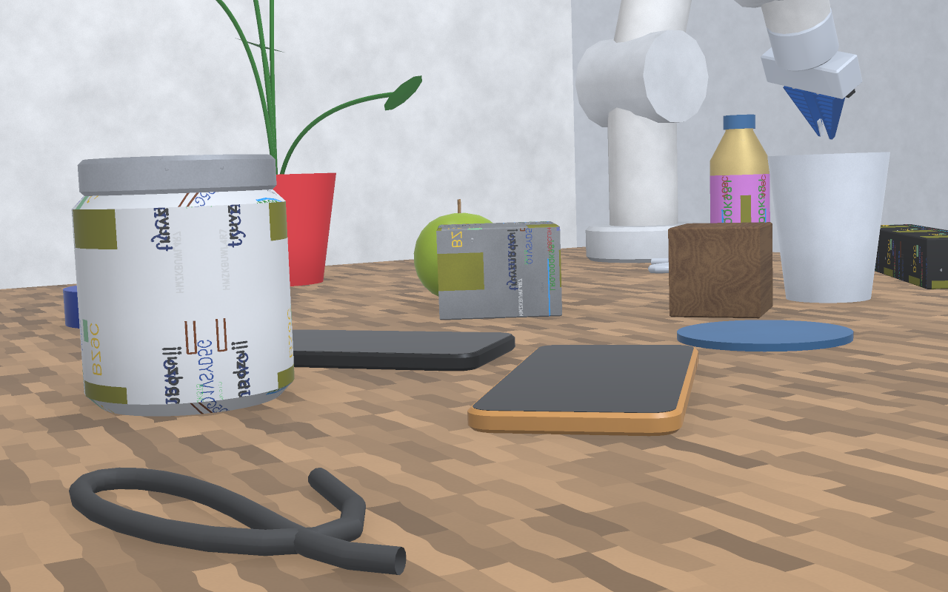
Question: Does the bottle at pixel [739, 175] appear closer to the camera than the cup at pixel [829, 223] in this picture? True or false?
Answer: False

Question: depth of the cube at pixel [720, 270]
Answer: 707 mm

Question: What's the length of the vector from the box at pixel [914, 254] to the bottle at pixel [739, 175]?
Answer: 260 mm

